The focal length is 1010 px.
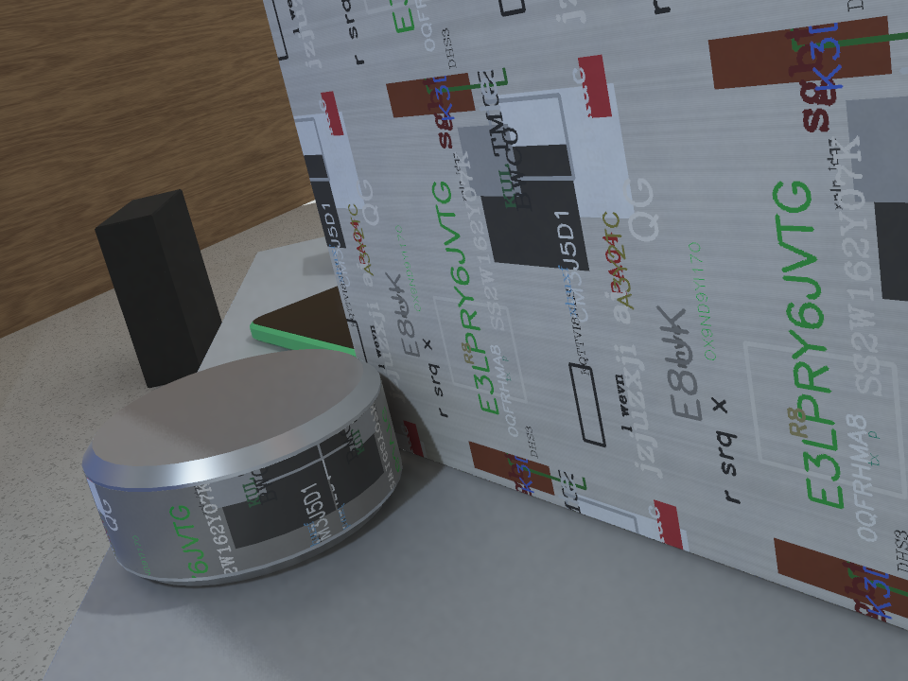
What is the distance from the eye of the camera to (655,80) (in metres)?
0.186

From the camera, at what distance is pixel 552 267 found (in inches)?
8.96

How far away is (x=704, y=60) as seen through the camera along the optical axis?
0.579 ft

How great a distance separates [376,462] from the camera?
273 mm

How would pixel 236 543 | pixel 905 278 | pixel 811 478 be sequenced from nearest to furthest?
pixel 905 278
pixel 811 478
pixel 236 543

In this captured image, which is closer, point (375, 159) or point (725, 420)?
point (725, 420)

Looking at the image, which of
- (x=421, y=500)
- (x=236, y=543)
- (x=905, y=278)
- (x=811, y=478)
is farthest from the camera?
(x=421, y=500)

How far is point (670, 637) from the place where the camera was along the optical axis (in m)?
0.201

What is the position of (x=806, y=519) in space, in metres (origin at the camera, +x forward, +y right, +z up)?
(0.197, 0.068, -0.035)

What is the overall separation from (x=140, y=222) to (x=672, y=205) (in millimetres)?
2457

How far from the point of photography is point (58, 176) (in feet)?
12.388

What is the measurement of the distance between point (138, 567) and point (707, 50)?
0.188 metres

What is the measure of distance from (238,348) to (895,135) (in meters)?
0.351

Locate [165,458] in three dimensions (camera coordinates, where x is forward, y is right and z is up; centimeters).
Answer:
(25.5, -7.3, -3.0)

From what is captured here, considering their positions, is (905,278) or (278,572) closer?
(905,278)

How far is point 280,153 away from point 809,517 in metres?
4.769

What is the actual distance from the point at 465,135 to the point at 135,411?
0.431 feet

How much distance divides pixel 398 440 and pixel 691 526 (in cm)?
11.5

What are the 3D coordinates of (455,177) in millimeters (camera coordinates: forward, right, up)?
(243, 0, 39)

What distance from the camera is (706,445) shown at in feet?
0.691

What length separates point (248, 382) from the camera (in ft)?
0.977

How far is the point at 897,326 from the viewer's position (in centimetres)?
16.6

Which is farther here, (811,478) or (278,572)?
(278,572)
